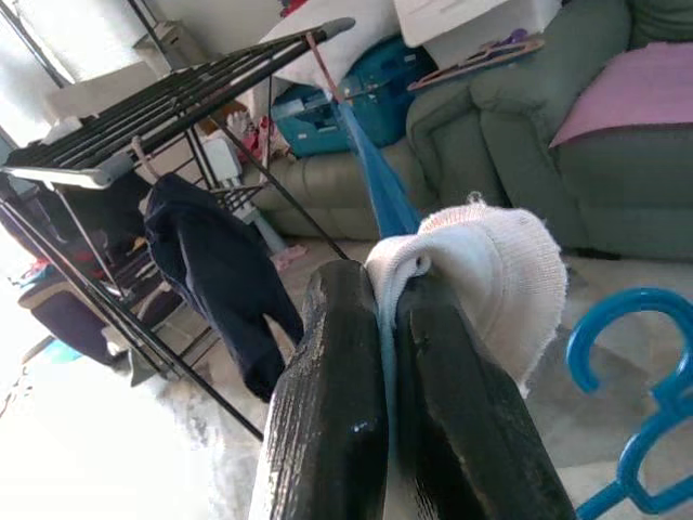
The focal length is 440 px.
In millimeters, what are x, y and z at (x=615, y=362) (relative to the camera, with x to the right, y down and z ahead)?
(568, 220, 924)

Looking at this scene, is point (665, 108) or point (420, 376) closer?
point (420, 376)

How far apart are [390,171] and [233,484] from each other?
87.4 centimetres

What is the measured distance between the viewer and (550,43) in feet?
3.181

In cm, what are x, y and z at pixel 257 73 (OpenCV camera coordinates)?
(-15.0, -30.2, 70.3)

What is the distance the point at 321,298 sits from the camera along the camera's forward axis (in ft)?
0.249

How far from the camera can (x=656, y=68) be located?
0.945 metres

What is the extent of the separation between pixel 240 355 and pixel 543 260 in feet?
1.702

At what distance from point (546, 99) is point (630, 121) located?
6.68 inches

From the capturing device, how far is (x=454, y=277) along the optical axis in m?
0.090

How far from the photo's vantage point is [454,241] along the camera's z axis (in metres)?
0.088

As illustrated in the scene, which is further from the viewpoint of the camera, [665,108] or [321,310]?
[665,108]

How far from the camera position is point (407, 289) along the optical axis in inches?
3.12

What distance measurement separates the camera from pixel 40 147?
0.932 m

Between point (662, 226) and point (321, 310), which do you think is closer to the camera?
point (321, 310)

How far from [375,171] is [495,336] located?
0.721m

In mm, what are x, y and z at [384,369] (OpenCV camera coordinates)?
(6, 19, 74)

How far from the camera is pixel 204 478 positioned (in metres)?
1.157

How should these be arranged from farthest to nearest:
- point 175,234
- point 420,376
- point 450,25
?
point 450,25 > point 175,234 > point 420,376

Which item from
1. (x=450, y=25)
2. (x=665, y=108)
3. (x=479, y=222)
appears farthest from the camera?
(x=450, y=25)

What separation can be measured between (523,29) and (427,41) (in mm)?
249

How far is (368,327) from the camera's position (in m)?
0.069

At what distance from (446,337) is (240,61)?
90.9cm
